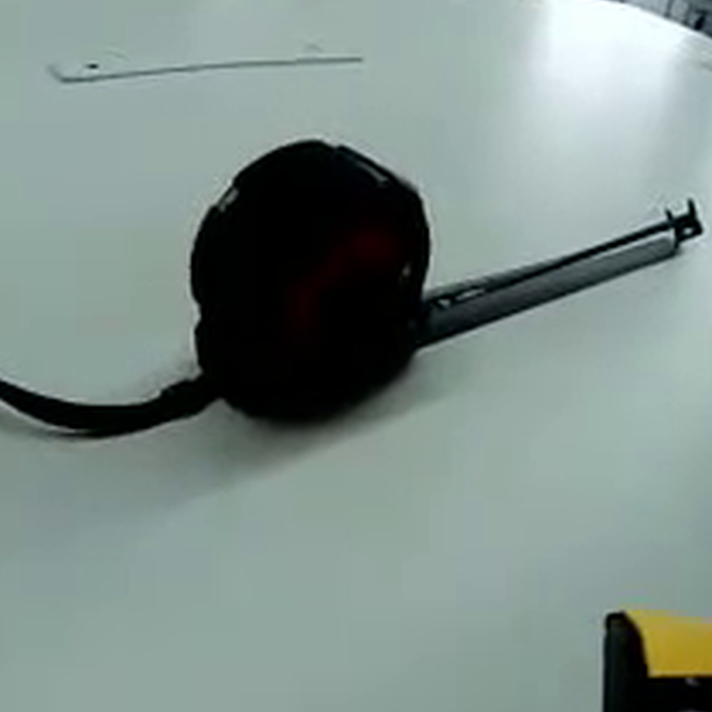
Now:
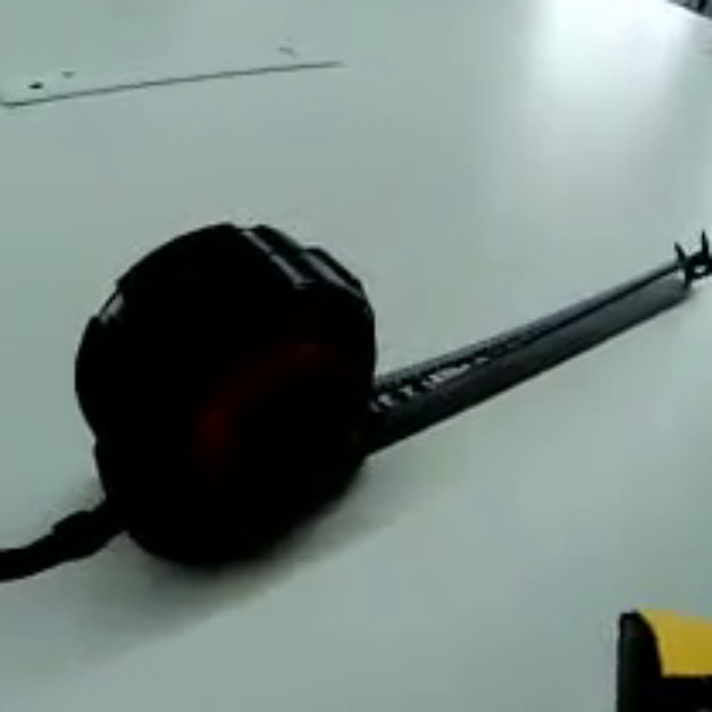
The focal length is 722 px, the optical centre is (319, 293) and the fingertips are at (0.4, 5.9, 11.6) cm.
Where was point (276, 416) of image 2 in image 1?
[355, 294]
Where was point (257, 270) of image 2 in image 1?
[346, 170]
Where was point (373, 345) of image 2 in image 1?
[429, 247]
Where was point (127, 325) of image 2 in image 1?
[240, 212]
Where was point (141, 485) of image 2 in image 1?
[237, 354]
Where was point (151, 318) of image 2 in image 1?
[259, 207]
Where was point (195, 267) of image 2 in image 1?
[295, 166]
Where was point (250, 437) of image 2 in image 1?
[333, 310]
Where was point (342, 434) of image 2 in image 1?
[403, 322]
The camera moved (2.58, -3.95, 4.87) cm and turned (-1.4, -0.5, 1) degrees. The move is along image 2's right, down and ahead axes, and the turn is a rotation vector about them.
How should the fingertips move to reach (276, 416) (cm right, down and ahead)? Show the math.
Match in image 1: (355, 294)
Lens distortion: small
Without the rotation = (355, 294) rotated by (1.4, 0.5, -1) degrees = (361, 276)
Parallax in y = 276 - 416 = -140 px
Pixels from centre = 276 - 293 = -17 px
Depth = (focal length × move down - pixels from centre × move ahead) / parallax = (722 × (-3.95) - (-17) × 4.87) / (-140) = (-2851.9 - (-82.79)) / (-140) = -2769.11 / (-140) = 19.8 cm
Right of the camera = (x - centre x) × depth / focal length = (276 - 319) × 19.8 / 722 = -1.2 cm
Down from the camera = (y - centre y) × depth / focal length = (416 - 293) × 19.8 / 722 = 3.4 cm
Offset = (right, down, depth) - fingertips = (-1.2, 3.4, 19.8) - (0.4, 5.9, 11.6) = (-1.6, -2.5, 8.2) cm
Would closing now pinch that exact spot? no
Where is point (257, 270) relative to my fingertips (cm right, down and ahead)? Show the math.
Match in image 1: (346, 170)
Lens distortion: small
Without the rotation = (346, 170) rotated by (1.4, 0.5, -1) degrees = (350, 151)
Parallax in y = 151 - 270 = -119 px
Pixels from centre = 151 - 293 = -142 px
Depth = (focal length × move down - pixels from centre × move ahead) / parallax = (722 × (-3.95) - (-142) × 4.87) / (-119) = (-2851.9 - (-691.54)) / (-119) = -2160.36 / (-119) = 18.2 cm
Right of the camera = (x - centre x) × depth / focal length = (257 - 319) × 18.2 / 722 = -1.6 cm
Down from the camera = (y - centre y) × depth / focal length = (270 - 293) × 18.2 / 722 = -0.6 cm
Offset = (right, down, depth) - fingertips = (-1.6, -0.6, 18.2) - (0.4, 5.9, 11.6) = (-2.0, -6.5, 6.6) cm
Would closing now pinch that exact spot? no
